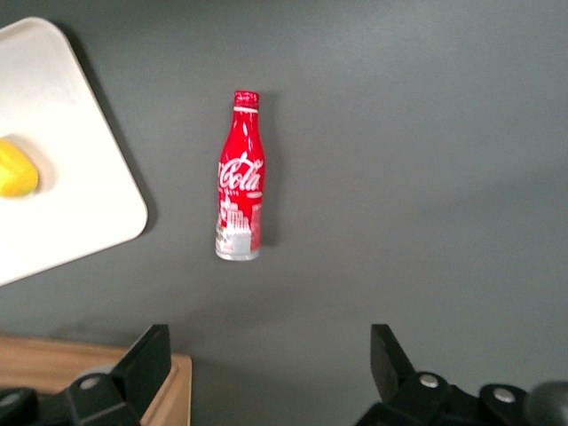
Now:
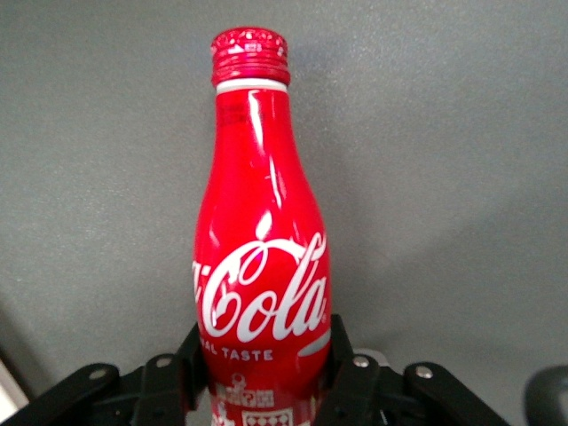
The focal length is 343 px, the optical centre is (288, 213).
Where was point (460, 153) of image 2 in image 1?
[324, 136]
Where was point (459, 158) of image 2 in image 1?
[324, 138]
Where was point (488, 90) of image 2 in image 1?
[339, 114]
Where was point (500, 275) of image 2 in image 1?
[332, 185]
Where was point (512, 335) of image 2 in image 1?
[332, 209]
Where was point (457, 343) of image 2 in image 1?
[312, 208]
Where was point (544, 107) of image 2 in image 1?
[358, 125]
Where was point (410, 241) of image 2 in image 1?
[300, 166]
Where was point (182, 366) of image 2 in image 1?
on the gripper
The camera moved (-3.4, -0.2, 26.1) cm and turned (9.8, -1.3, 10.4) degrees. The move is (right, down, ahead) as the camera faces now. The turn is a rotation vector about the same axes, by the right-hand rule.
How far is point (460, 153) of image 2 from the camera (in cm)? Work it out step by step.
Match in image 1: (324, 136)
Lens distortion: small
Corrected for the turn = (324, 136) rotated by (-9.8, 1.3, -10.4) degrees = (322, 190)
Disparity in x = 322 - 460 = -138 px
Pixels from centre = 322 - 288 = 34 px
Depth = (focal length · move right - pixels from centre · move ahead) / disparity = (343 · (-3.4) - 34 · 26.1) / (-138) = (-1166.2 - 887.4) / (-138) = -2053.6 / (-138) = 14.9 cm
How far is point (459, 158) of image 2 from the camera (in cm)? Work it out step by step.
Match in image 1: (324, 138)
Lens distortion: small
Corrected for the turn = (324, 138) rotated by (-9.8, 1.3, -10.4) degrees = (322, 192)
Disparity in x = 322 - 459 = -137 px
Pixels from centre = 322 - 288 = 34 px
Depth = (focal length · move right - pixels from centre · move ahead) / disparity = (343 · (-3.4) - 34 · 26.1) / (-137) = (-1166.2 - 887.4) / (-137) = -2053.6 / (-137) = 15.0 cm
